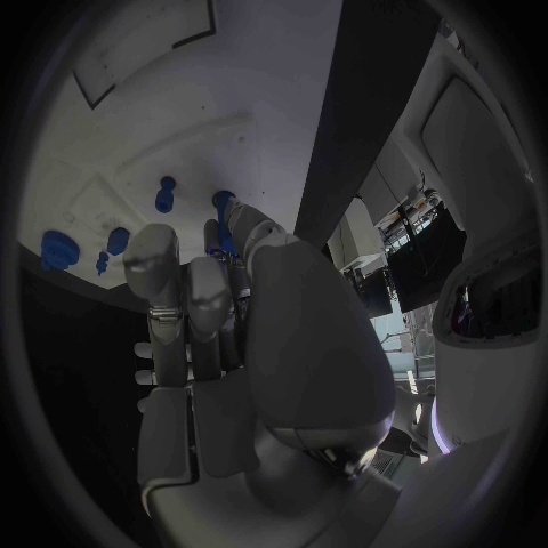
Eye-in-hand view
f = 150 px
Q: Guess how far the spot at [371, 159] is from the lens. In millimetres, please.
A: About 131 mm.
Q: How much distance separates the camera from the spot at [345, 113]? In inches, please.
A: Its depth is about 3.4 in.
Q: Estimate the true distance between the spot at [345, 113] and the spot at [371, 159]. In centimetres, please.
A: approx 7.0 cm
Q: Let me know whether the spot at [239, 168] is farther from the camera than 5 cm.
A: Yep
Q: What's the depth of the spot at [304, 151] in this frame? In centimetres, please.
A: Estimated at 11.2 cm.
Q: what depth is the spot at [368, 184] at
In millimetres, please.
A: Estimated at 885 mm.
